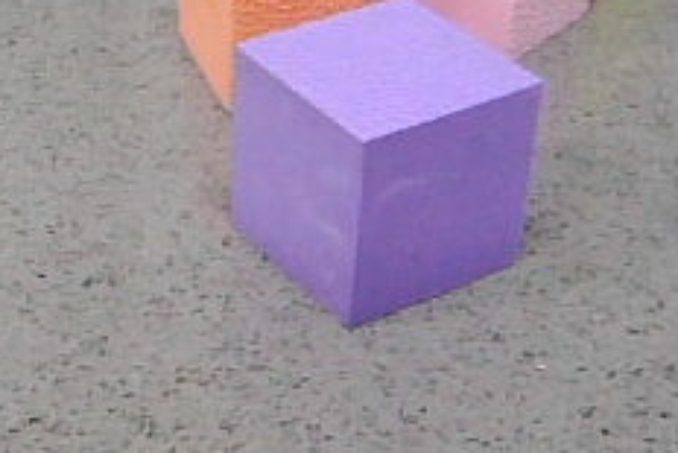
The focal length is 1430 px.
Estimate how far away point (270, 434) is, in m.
0.352
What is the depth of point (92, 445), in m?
0.348
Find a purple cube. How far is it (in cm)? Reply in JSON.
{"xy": [387, 127], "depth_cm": 35.5}
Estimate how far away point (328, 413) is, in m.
0.359
